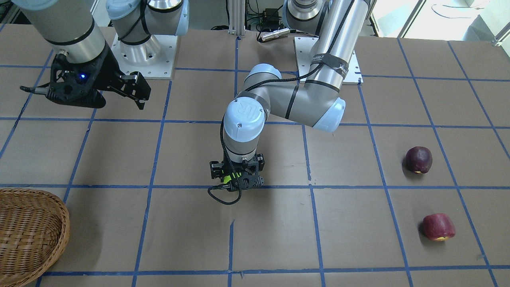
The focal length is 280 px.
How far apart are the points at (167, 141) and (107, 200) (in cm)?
25.0
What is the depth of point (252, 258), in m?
0.751
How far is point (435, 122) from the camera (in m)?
1.009
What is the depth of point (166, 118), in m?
0.963
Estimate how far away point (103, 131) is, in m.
0.931
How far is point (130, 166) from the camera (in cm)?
86.9
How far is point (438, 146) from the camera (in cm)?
95.6
